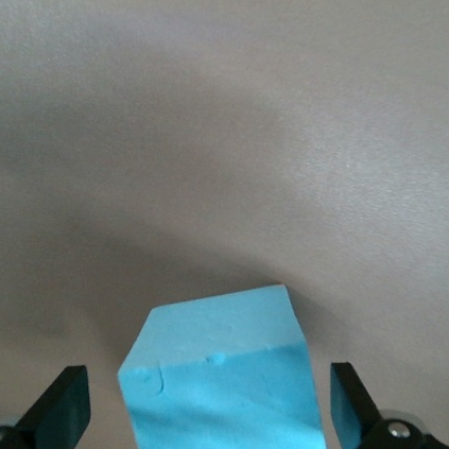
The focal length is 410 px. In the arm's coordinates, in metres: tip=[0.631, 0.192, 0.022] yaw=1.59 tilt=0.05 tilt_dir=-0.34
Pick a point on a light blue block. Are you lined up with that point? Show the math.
Light blue block: at (216, 373)
Where the gripper would land: (211, 369)
Error right in the picture ~ 0.004 m
Error up in the picture ~ 0.018 m
Picture right, in the arm's axes = (cos(yaw), sin(yaw)) = (cos(1.59), sin(1.59)) = (-0.019, 1.000)
Picture up, in the arm's axes = (-sin(yaw), cos(yaw)) = (-1.000, -0.019)
Move = error right * picture right + error up * picture up = 0.004 * (-0.019, 1.000) + 0.018 * (-1.000, -0.019) = (-0.018, 0.004) m
Target = tip + move = (0.631, 0.192) + (-0.018, 0.004) = (0.613, 0.196) m
Distance to move = sqrt((-0.018)**2 + 0.004**2) = 0.018 m
Lined up (within 0.02 m)? 0.018 < 0.02, so yes
